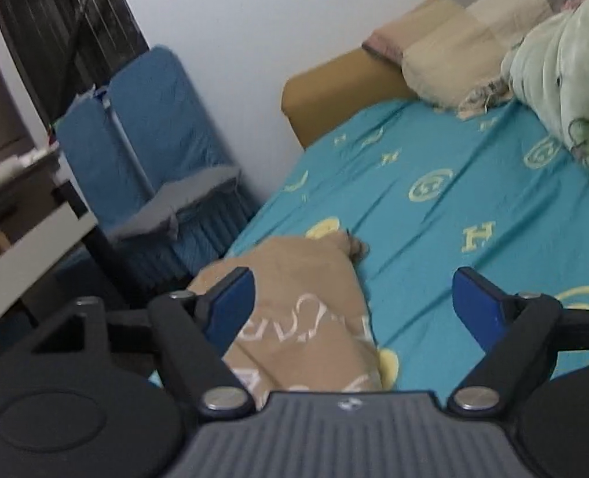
Input: Tell me: the spot at (102,4) or the spot at (199,258), which is nearer the camera?
Output: the spot at (199,258)
Input: Need to know the nearer one: the spot at (397,173) or the spot at (205,18).
Output: the spot at (397,173)
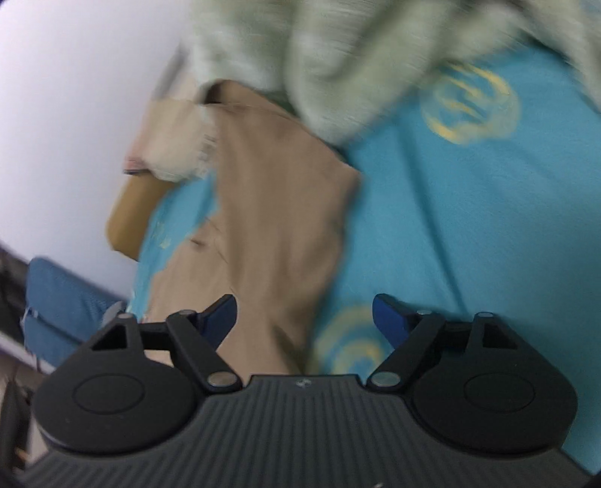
Input: Tell me: the spot at (220,16) or the spot at (513,306), which is nearer the camera?
Output: the spot at (513,306)
Input: Need to know the nearer one: the spot at (280,116) or the spot at (470,258).
Output: the spot at (470,258)
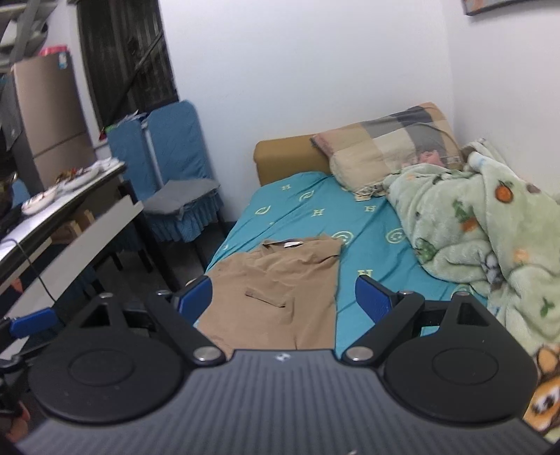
Input: Tell me: the spot at (243,10) or the spot at (225,198), which is nearer the camera?
Output: the spot at (243,10)
Input: Need to know the nearer one: the spot at (196,48) or the spot at (132,94).
Output: the spot at (196,48)
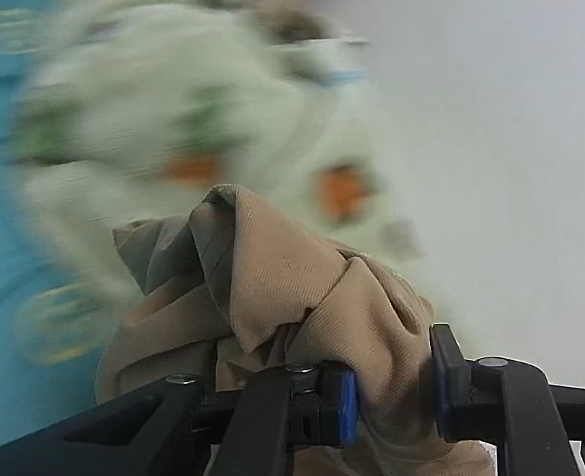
Input: Tell me: the spot at (406,144) or the spot at (108,269), which is nearer the camera?
Output: the spot at (108,269)
Input: Need to know the nearer one: the spot at (369,199) or the spot at (272,15).
Output: the spot at (369,199)
